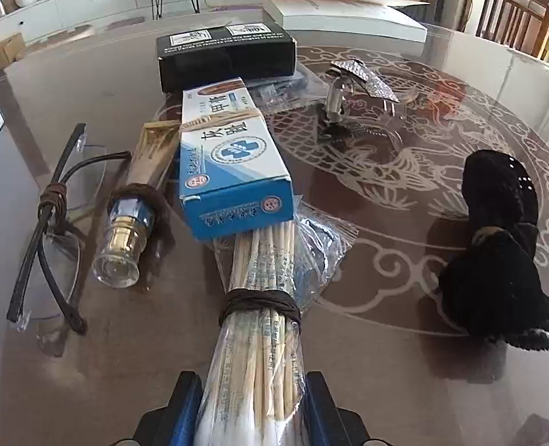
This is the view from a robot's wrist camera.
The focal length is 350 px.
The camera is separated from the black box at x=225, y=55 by 23.8 cm.
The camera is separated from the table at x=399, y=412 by 11.8 cm.
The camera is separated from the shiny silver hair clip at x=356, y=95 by 27.9 cm.
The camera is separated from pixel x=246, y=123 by 16.6 cm.
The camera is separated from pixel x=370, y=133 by 24.0 cm.
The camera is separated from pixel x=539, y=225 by 19.7 cm.
